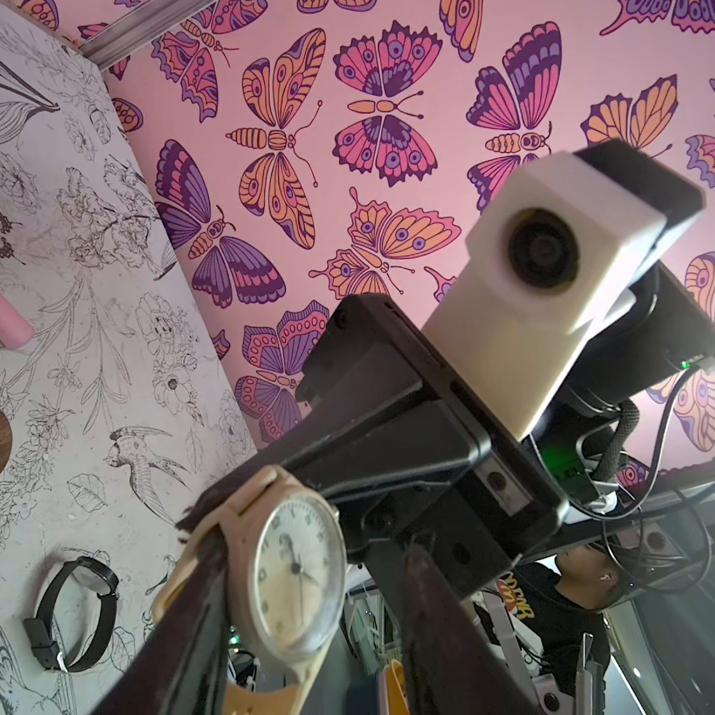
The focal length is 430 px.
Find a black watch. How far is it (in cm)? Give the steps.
Pixel: (92, 573)
Edges: (43, 594), (109, 640)
Span in pixels = sqrt((109 - 43)^2 + (640 - 594)^2) = 80 px
True span: about 6.6 cm
Depth = focal length * true span / span in pixels = 430 * 6.6 / 80 = 35.5 cm
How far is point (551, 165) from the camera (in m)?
0.106
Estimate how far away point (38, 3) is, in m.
0.623
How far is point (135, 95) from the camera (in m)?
0.772
